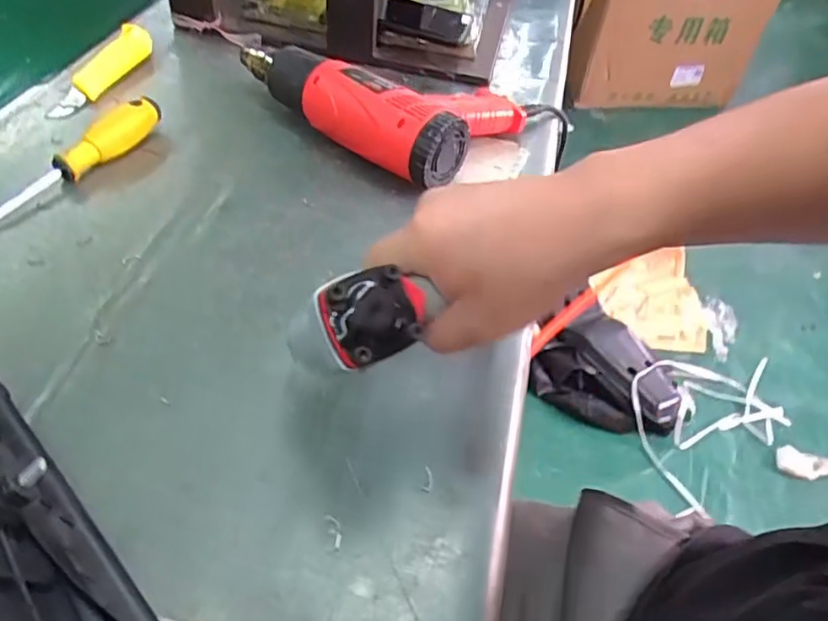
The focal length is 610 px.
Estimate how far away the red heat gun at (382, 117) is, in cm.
62.0
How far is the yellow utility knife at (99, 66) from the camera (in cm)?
64.2
